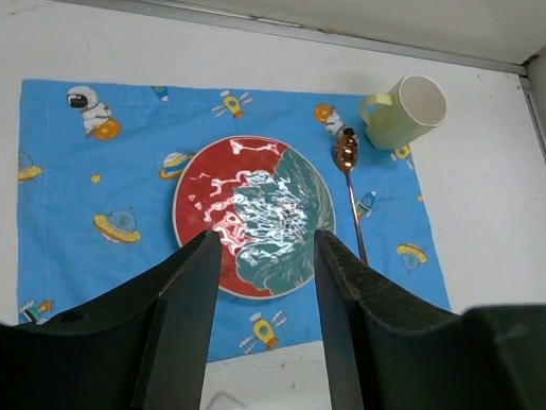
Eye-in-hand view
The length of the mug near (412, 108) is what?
0.122 m

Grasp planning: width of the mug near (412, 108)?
0.078 m

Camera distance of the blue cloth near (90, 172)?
0.497 m

